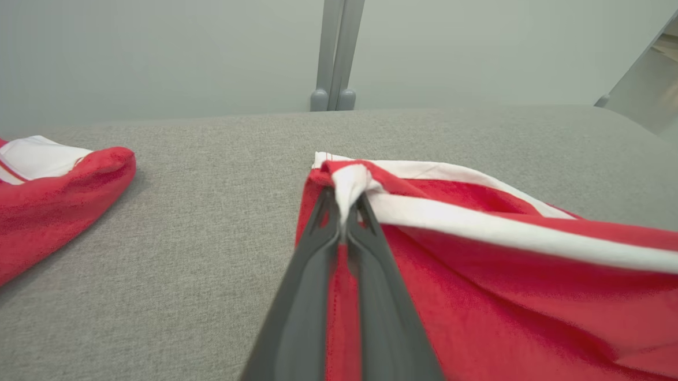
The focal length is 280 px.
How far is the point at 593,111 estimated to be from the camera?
49.0cm

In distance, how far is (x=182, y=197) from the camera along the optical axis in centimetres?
21.7

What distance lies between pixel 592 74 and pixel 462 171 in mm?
951

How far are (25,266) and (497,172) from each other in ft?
1.262

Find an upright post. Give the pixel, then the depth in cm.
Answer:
[350, 41], 56.3 cm

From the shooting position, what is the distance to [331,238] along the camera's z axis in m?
0.080

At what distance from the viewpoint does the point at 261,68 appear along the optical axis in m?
0.552

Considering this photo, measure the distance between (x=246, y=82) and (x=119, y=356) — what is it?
526 mm

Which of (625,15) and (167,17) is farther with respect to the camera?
(625,15)

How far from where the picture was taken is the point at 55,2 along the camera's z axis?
1.243 ft

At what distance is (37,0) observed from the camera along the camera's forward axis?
1.213 ft

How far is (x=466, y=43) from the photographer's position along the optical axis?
2.087 feet

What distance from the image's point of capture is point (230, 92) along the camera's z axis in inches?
22.40

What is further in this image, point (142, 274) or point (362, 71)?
point (362, 71)

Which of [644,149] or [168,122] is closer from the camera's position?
[168,122]

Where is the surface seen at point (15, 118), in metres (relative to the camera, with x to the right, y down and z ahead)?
(-0.607, -0.135, 0.478)

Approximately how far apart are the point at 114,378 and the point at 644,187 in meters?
0.529

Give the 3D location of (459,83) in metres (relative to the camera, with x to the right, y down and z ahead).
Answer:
(0.312, -0.277, 0.721)
